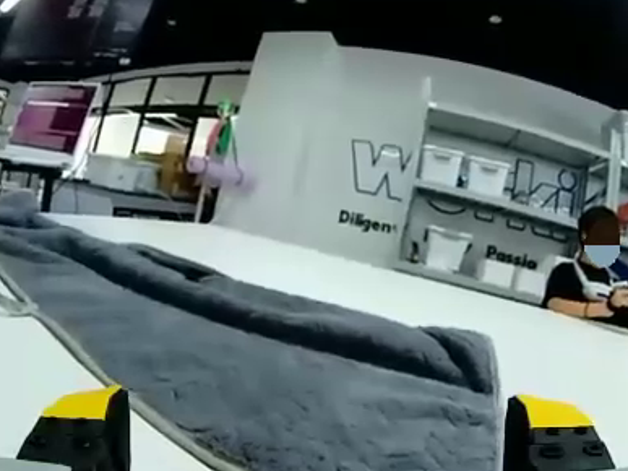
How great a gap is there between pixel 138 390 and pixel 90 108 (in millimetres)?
934

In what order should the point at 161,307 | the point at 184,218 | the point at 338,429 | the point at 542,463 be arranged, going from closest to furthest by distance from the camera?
the point at 542,463 < the point at 338,429 < the point at 161,307 < the point at 184,218

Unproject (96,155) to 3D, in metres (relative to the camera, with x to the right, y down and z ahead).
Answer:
(-1.723, -0.649, 2.284)

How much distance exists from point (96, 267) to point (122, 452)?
324 millimetres

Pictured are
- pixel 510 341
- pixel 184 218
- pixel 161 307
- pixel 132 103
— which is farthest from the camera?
pixel 132 103

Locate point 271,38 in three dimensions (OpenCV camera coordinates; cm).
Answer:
(-41.8, -198.2, 302.7)

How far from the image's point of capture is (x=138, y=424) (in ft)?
0.469

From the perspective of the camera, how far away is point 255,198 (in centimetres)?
304.7

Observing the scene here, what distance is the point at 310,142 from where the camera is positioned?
2989mm

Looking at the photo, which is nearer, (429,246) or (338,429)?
(338,429)

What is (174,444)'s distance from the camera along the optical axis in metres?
0.138

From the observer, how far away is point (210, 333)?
11.21 inches

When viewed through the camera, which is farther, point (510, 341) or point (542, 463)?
point (510, 341)

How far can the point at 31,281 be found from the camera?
252 millimetres

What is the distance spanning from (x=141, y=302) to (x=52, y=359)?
0.467ft

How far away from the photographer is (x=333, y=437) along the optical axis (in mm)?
168

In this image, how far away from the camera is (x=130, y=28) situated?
0.712m

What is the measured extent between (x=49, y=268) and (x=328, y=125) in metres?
2.902

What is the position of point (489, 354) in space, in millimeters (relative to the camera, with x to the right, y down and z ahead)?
(164, 111, 278)

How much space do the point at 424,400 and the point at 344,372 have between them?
0.226ft

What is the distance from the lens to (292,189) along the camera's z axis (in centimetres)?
300.7

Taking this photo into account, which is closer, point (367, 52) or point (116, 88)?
point (367, 52)

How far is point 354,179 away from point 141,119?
137.49 inches
